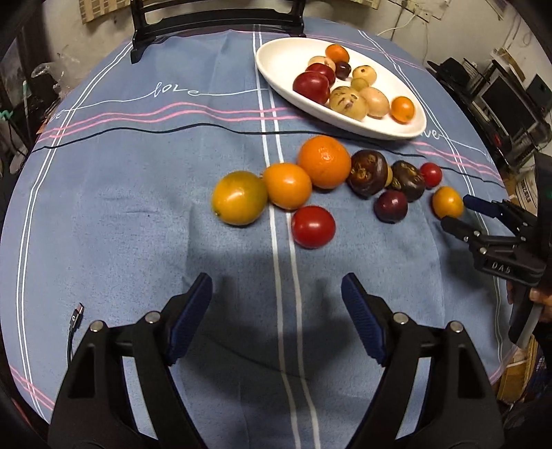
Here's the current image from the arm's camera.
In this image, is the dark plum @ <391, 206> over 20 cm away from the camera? No
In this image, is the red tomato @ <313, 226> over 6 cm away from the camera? Yes
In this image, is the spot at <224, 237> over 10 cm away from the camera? Yes
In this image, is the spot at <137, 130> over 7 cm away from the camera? Yes
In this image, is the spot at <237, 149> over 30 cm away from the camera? No
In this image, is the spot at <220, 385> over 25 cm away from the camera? No
